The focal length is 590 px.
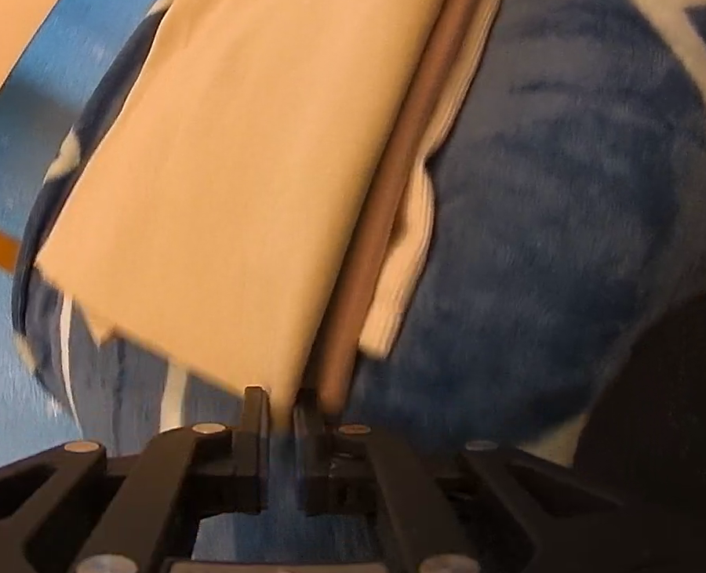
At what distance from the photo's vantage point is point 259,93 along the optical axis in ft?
0.67

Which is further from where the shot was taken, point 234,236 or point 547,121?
point 234,236

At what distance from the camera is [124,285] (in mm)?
211

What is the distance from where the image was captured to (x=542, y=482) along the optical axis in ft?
0.28

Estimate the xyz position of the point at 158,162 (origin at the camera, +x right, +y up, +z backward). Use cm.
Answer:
(-7.8, 5.0, -22.4)

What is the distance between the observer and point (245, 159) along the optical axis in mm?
196

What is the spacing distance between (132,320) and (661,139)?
188 millimetres

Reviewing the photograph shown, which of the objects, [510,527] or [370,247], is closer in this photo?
[510,527]

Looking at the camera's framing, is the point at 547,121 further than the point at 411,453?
Yes

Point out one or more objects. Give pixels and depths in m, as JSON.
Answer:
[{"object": "folded tan cloth", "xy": [290, 91], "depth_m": 0.195}, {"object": "rounded blue star-patterned blanket", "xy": [604, 137], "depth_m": 0.155}]

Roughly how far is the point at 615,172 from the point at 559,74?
39 mm

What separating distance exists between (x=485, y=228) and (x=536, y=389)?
0.153 ft

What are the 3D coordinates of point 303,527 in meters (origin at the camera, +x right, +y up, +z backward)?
(-0.012, -0.067, -0.153)

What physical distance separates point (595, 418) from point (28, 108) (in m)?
0.54

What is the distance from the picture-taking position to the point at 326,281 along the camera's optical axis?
0.17 metres

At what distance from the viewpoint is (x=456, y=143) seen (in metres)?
0.18

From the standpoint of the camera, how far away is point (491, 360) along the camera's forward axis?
147mm

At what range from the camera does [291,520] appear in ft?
0.51
